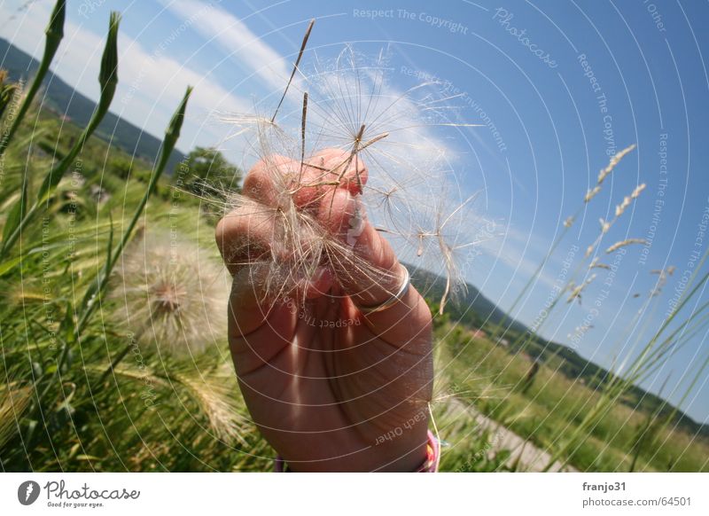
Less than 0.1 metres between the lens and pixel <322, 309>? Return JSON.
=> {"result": false}
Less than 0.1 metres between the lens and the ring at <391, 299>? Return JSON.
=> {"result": false}
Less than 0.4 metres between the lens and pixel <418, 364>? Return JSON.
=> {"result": true}
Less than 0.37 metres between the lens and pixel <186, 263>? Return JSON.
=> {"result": true}
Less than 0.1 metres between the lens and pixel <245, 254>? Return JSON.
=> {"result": false}
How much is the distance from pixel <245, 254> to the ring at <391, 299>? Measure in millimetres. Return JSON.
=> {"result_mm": 50}
